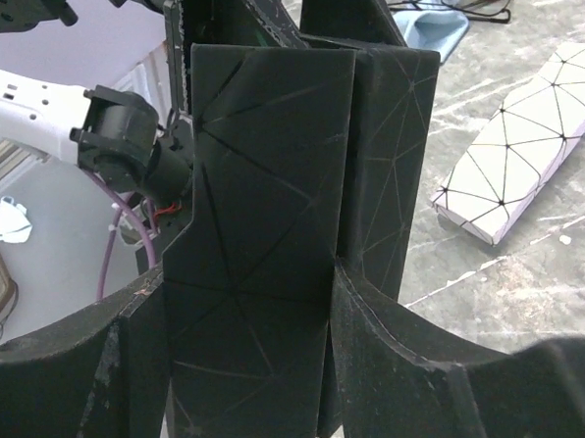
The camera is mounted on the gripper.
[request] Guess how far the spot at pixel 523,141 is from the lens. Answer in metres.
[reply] 0.315 metres
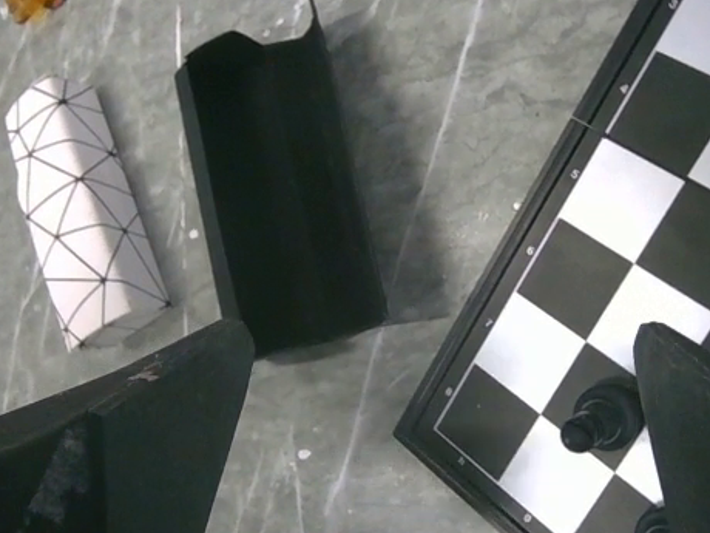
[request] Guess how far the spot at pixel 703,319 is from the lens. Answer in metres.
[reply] 0.224 metres
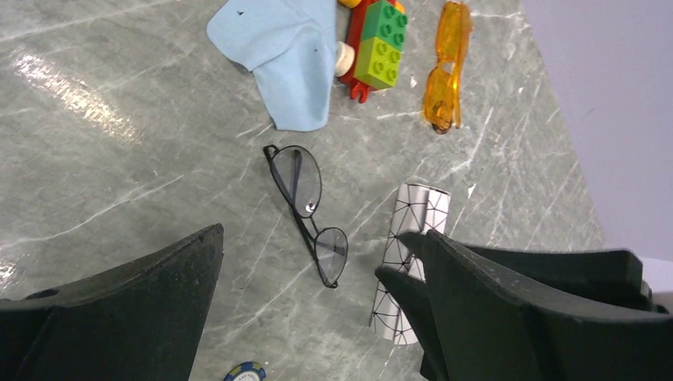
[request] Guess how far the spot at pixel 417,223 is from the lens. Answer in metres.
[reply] 0.353 metres
